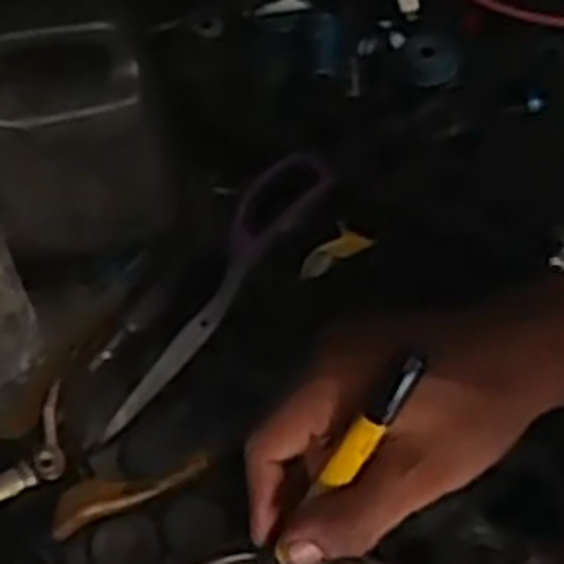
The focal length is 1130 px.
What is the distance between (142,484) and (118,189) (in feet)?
0.50

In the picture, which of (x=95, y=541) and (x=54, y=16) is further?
(x=95, y=541)

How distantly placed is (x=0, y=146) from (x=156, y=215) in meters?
0.10

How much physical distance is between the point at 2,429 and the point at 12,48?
21.9cm

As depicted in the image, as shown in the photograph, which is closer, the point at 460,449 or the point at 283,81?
the point at 460,449

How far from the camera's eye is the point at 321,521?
0.46 m

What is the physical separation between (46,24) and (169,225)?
0.548ft

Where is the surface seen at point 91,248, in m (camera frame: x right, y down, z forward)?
(-0.110, -0.019, 0.645)

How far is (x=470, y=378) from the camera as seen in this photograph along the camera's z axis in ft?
1.49

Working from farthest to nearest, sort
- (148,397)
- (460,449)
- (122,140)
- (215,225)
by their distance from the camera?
1. (215,225)
2. (148,397)
3. (122,140)
4. (460,449)

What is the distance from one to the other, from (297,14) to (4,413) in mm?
288

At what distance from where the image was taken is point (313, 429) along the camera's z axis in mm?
462

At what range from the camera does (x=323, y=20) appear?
644 mm

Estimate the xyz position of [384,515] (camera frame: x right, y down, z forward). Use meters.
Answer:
(0.040, 0.092, 0.455)

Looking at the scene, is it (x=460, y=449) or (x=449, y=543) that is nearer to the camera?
(x=460, y=449)

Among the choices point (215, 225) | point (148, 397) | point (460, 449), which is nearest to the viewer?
point (460, 449)

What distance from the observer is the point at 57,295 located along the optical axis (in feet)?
2.10

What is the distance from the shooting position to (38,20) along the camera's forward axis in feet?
1.61

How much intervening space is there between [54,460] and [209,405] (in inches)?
3.34

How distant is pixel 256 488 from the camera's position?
1.583ft

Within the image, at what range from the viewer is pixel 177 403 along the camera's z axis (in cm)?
59.0

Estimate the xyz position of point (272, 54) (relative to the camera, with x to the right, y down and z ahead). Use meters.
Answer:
(-0.006, -0.133, 0.654)

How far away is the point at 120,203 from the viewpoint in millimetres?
598
